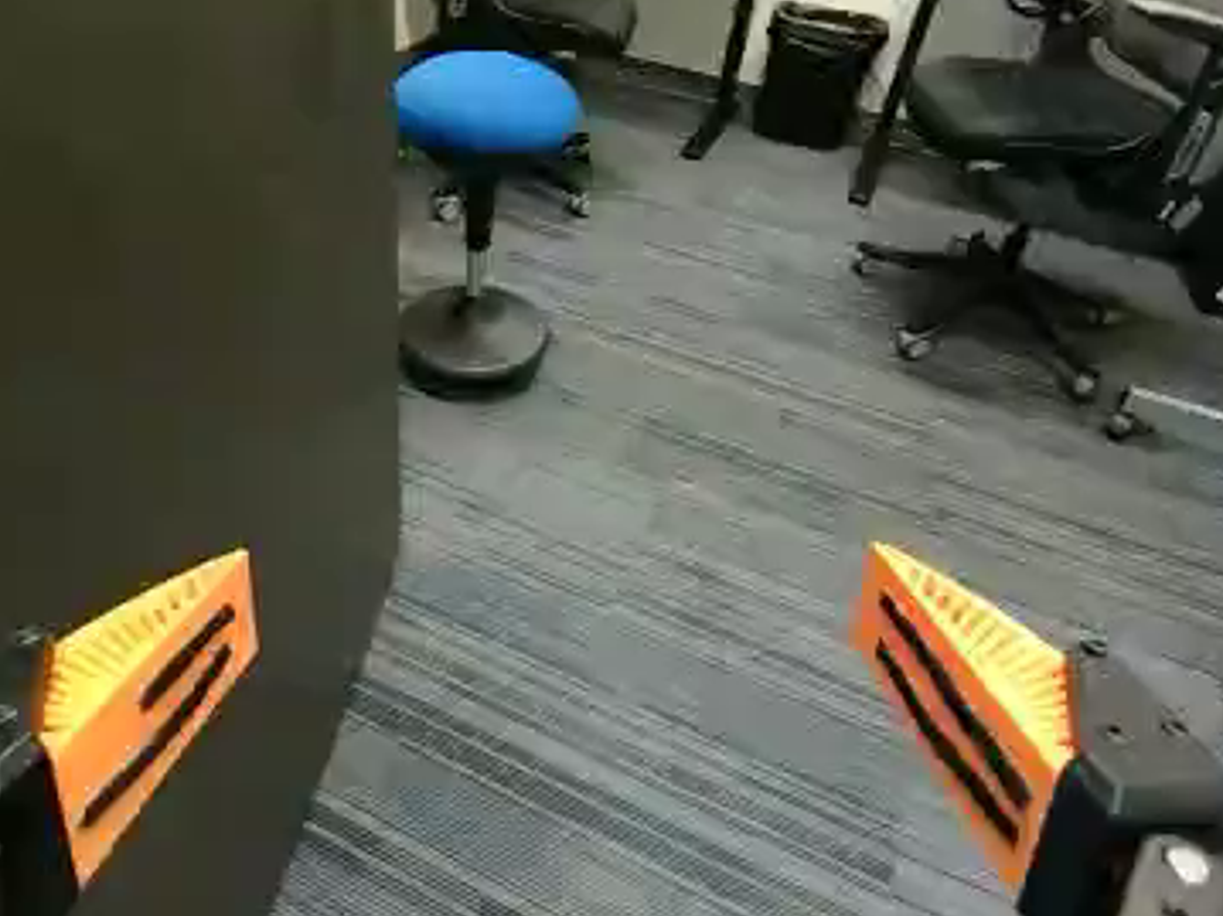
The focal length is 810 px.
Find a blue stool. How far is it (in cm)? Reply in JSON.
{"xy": [482, 114], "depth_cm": 123.5}
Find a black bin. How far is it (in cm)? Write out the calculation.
Pixel: (822, 52)
Edges: (768, 67), (861, 85)
Size in pixels = √((861 − 768)² + (85 − 67)²) = 95 px
True size ≈ 31.3 cm
Depth = focal length × true size / size in pixels = 810 × 31.3 / 95 = 266.9 cm
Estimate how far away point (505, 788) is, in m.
1.01
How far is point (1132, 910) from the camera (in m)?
0.10
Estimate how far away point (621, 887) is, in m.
0.94
